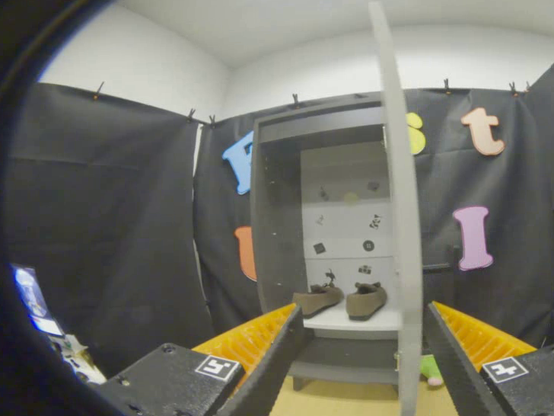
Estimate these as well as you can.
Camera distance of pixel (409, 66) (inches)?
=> 42.2 in from the camera.
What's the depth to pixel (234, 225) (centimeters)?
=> I'd say 123.4 cm.
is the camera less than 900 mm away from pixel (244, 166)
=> No
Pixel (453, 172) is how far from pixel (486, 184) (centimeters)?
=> Close to 17.1 cm.
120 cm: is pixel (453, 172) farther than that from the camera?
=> No
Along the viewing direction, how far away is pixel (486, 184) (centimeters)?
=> Looks like 76.0 cm.
